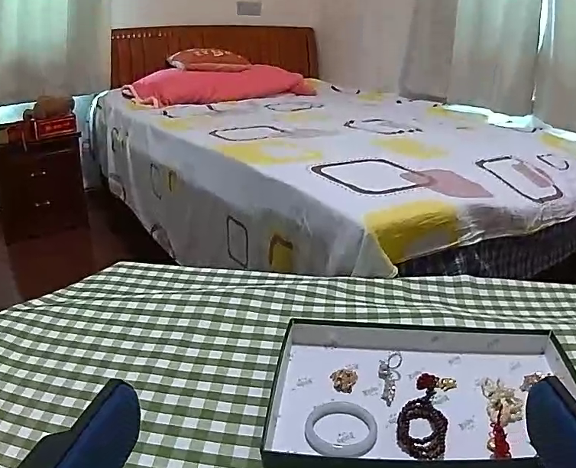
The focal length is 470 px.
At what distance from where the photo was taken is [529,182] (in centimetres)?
116.6

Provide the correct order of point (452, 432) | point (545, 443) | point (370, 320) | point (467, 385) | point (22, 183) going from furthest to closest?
point (22, 183) → point (370, 320) → point (467, 385) → point (452, 432) → point (545, 443)

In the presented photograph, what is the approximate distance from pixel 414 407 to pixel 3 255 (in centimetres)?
203.7

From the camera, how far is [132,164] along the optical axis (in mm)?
1736

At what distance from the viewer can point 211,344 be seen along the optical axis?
0.562 meters

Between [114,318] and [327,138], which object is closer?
[114,318]

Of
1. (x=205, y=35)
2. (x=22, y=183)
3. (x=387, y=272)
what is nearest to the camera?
(x=387, y=272)

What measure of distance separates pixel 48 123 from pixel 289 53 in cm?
160.2

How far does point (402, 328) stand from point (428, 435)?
15.1 centimetres

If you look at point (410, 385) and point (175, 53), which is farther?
point (175, 53)

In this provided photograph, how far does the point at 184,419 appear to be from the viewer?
1.449 feet

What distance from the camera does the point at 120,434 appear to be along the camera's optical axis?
0.101m

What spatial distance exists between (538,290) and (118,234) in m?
1.859

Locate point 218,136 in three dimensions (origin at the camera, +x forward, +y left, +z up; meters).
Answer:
(1.359, 0.205, 0.285)

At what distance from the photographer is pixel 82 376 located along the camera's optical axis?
0.495m

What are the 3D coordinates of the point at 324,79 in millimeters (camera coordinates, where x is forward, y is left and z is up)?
(3017, -227, 1030)

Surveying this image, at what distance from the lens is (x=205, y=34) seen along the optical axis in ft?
8.423

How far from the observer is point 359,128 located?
156.1cm

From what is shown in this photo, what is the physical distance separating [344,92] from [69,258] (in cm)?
170.0

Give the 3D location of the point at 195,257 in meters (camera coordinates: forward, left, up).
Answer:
(1.334, 0.266, -0.065)

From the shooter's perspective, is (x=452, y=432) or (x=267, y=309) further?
(x=267, y=309)

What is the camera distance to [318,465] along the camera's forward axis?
36.4cm

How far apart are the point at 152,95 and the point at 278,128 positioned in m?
0.910
